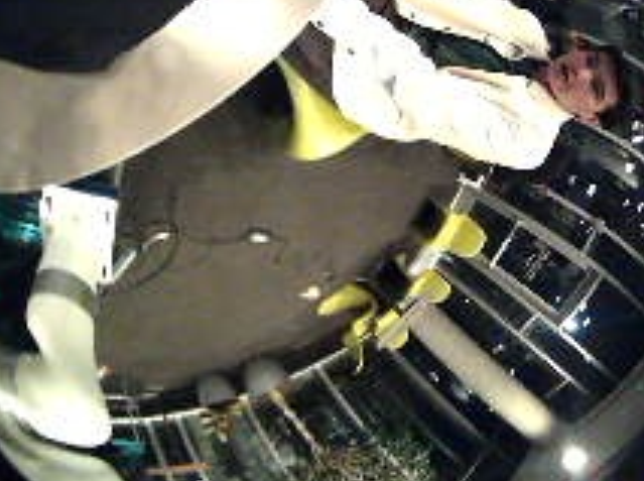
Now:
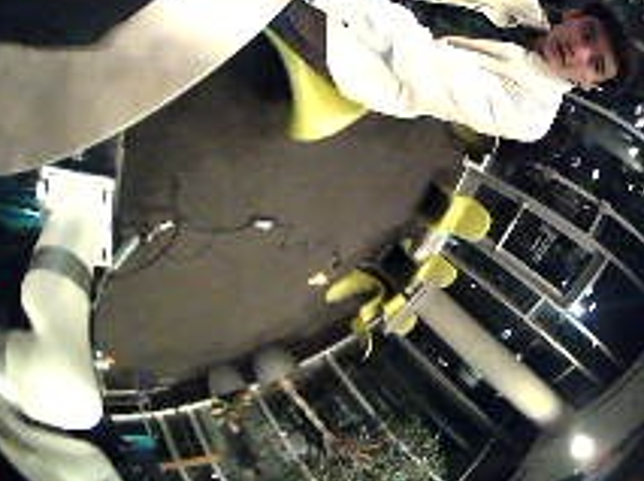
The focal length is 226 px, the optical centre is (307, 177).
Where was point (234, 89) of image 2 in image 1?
[236, 105]
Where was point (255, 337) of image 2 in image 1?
[247, 348]
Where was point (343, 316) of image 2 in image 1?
[335, 329]
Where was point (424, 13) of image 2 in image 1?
[429, 41]
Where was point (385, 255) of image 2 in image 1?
[379, 270]
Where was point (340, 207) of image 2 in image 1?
[336, 222]
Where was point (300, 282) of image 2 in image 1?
[294, 295]
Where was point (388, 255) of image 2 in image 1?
[382, 270]
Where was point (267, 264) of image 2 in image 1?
[261, 277]
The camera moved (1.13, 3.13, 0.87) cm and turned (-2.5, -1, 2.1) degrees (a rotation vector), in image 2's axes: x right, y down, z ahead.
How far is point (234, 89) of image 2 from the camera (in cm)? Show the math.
Same point in image 1: (236, 105)
Lens distortion: small
Without the rotation = (236, 105) rotated by (2.5, 1, -2.1) degrees = (237, 97)
Shift in y = 97 - 89 = 8 px, too small to triangulate
Estimated depth: about 98.0 cm
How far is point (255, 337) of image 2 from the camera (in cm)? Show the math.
Same point in image 1: (247, 348)
Lens distortion: too large to triangulate
Estimated depth: about 205.9 cm
